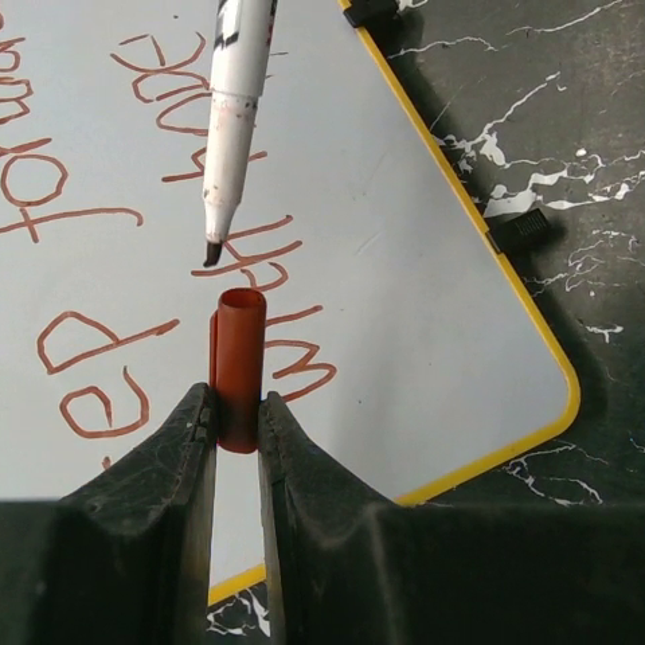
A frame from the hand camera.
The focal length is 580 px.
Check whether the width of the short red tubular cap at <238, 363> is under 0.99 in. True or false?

True.

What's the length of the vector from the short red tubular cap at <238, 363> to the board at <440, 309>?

18 cm.

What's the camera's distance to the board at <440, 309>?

28 cm.

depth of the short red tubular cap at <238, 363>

13 cm.

